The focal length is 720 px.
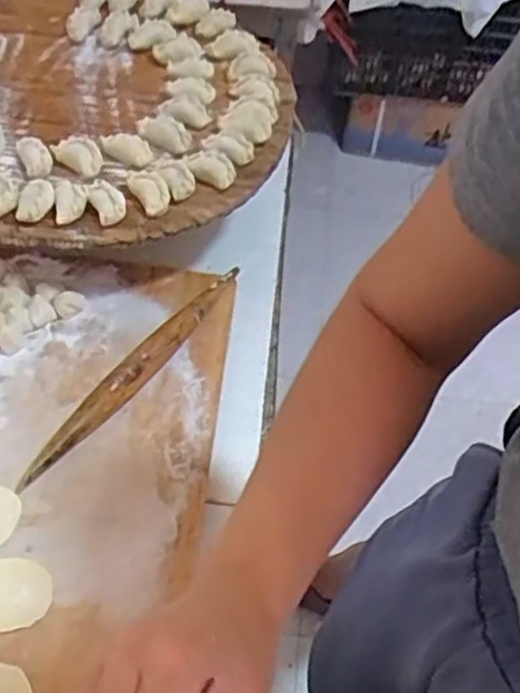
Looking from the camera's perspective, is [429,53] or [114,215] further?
[429,53]

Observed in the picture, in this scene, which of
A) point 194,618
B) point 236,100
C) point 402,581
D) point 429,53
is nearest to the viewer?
point 194,618

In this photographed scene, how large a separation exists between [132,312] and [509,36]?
1.576 m

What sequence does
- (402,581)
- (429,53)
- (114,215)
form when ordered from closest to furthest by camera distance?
1. (402,581)
2. (114,215)
3. (429,53)

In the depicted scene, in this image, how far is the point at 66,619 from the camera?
0.548 meters

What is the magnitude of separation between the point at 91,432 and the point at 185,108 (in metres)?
0.371

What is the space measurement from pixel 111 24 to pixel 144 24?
1.58 inches

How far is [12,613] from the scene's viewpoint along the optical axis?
1.783 ft

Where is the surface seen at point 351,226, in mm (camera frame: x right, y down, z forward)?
(242, -320, 2140)

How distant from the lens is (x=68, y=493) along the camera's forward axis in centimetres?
62.4

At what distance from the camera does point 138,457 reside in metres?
0.660

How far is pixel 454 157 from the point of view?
0.354 metres

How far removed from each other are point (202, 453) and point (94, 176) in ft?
1.001

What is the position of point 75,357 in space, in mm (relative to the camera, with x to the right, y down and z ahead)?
(-191, 13, 728)

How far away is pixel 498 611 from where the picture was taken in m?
0.421

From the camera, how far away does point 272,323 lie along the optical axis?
0.817m

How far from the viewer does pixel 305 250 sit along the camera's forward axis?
2037 mm

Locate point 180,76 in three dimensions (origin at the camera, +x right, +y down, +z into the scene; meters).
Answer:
(-0.095, -0.297, 0.863)

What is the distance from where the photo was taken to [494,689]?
40.3 cm

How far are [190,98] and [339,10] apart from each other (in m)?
1.211

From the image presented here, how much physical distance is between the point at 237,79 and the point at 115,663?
72.0cm

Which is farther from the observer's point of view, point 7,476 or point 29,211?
point 29,211

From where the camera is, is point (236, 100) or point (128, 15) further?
point (128, 15)
